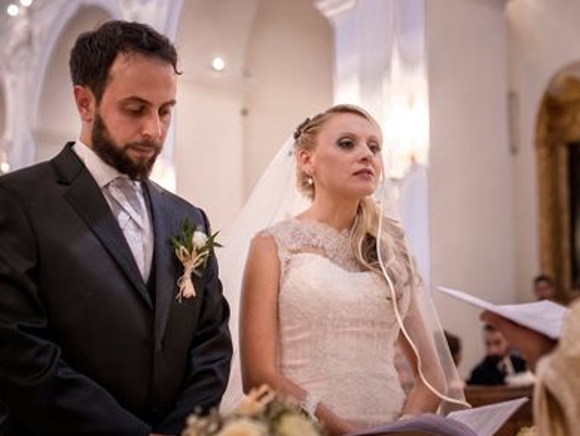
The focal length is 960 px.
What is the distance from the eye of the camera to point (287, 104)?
1176 centimetres

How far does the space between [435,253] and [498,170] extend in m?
1.05

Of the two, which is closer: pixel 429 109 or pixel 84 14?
pixel 429 109

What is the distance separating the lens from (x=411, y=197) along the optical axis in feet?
24.1

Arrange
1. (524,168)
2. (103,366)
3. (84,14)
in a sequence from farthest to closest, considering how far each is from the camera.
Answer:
(84,14) > (524,168) > (103,366)

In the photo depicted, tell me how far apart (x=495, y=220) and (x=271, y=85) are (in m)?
4.79

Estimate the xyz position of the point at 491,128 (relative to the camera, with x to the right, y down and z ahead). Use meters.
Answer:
(1.65, -0.73, 7.73)

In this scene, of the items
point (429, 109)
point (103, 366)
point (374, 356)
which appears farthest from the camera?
point (429, 109)

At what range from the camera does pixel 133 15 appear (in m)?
11.3

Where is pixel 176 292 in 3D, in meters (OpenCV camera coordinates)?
(-0.30, 0.19, 2.54)

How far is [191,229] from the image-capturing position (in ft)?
8.55

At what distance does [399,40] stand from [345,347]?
15.6 feet

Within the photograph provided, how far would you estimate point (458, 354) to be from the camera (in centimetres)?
681

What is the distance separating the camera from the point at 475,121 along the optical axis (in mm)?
7597

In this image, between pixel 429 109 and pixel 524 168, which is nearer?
pixel 429 109

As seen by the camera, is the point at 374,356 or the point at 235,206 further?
the point at 235,206

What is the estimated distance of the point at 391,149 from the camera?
748cm

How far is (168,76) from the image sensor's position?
8.38ft

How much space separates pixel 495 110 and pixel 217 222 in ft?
13.0

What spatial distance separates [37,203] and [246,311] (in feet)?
3.15

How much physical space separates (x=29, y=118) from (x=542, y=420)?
12.8 m

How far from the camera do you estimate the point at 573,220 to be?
9872mm

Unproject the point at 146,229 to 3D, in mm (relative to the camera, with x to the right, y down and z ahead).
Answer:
(-385, 31, 2609)
